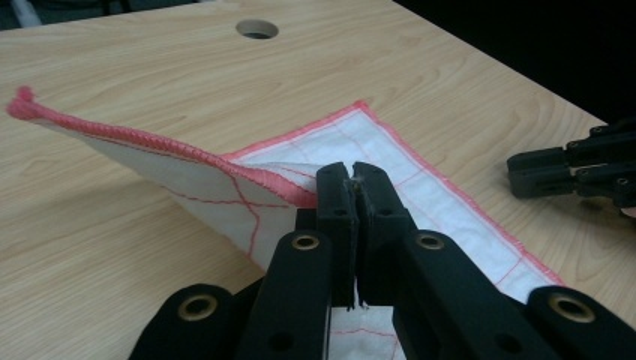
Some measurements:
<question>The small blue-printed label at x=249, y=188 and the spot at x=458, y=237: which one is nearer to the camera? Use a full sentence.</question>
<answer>This image doesn't seem to have a small blue-printed label in it.</answer>
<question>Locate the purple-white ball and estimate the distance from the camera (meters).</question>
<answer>I can't find the purple-white ball in this picture.</answer>
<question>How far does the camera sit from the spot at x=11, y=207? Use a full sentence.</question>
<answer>The spot at x=11, y=207 is at a depth of 0.195 m.</answer>
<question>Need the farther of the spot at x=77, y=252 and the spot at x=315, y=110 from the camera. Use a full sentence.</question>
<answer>Between the spot at x=315, y=110 and the spot at x=77, y=252, the one that lies farther from the camera is the spot at x=315, y=110.</answer>
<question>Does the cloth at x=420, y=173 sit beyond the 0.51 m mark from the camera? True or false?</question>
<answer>false</answer>
